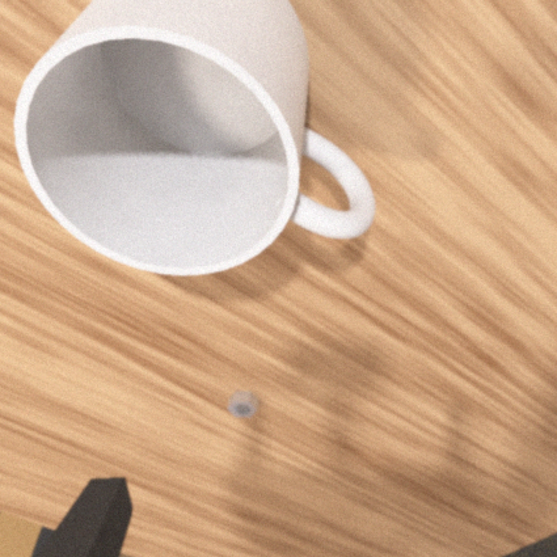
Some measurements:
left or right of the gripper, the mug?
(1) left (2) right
1

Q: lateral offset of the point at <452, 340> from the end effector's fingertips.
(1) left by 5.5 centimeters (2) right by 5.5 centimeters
2

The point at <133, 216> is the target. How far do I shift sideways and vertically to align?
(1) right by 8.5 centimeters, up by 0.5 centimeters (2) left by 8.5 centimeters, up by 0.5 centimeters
2

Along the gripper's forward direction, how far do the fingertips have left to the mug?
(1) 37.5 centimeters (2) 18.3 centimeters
2

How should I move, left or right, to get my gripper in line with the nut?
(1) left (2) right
1

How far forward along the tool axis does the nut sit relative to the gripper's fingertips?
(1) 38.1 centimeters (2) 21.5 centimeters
2

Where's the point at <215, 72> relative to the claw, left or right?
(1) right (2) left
2

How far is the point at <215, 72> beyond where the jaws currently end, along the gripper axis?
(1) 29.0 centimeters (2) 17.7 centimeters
2

